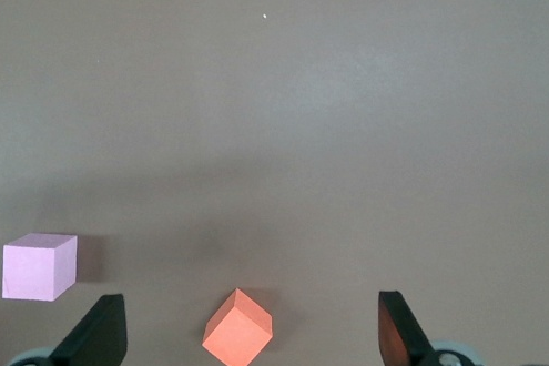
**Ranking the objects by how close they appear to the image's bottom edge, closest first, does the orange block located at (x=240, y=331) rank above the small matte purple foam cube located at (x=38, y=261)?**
yes

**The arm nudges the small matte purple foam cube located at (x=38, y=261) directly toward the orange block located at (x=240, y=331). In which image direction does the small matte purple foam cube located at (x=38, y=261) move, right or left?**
right

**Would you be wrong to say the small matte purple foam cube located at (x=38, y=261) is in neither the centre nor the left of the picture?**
yes

